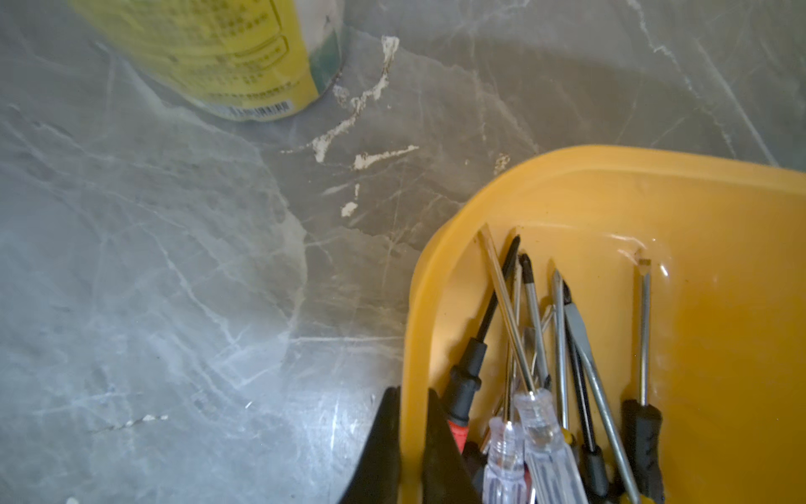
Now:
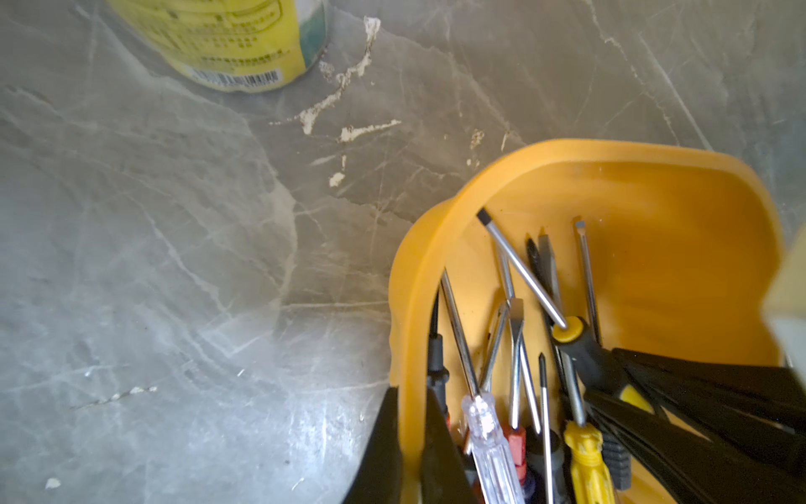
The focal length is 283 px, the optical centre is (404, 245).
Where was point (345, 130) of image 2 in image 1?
[359, 157]
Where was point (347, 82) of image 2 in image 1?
[362, 106]
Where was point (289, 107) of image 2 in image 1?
[302, 135]
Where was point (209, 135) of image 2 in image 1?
[221, 165]
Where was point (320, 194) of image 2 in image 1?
[332, 225]
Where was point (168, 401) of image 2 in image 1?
[178, 430]
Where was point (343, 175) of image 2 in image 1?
[355, 205]
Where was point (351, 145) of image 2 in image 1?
[364, 172]
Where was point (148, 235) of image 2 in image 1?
[161, 266]
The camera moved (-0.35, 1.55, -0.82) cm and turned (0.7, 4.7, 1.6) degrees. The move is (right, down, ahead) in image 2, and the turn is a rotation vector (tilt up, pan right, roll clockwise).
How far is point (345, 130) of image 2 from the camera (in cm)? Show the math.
Match in image 1: (359, 157)
Lens distortion: small
With the camera's turn undone = (359, 157) rotated by (-0.7, -4.7, -1.6) degrees = (333, 161)
Disparity in y = 161 - 130 = 31 px
Pixels from centre = 161 - 245 = -84 px
Depth = (focal length * move down - pixels from centre * move ahead) / disparity = (283 * 1.55 - (-84) * (-0.82)) / 31 = (438.65 - 68.88) / 31 = 369.77 / 31 = 11.9 cm
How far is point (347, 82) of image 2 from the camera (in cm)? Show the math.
Match in image 1: (362, 106)
Lens distortion: small, but non-square pixels can throw off triangulation
Depth: about 12.6 cm
